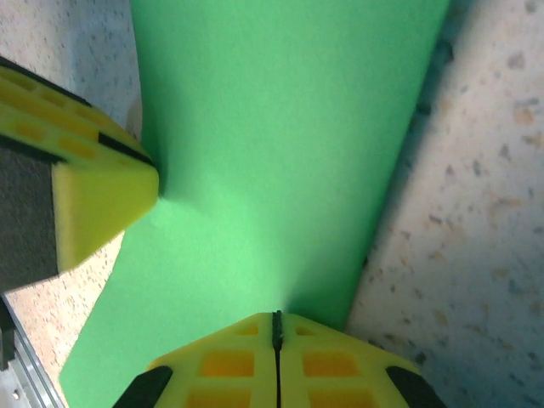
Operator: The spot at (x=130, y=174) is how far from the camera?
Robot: 10.3 cm
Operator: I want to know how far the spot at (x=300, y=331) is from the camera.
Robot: 8.0 cm
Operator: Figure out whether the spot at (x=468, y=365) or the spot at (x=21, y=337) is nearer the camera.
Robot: The spot at (x=468, y=365)
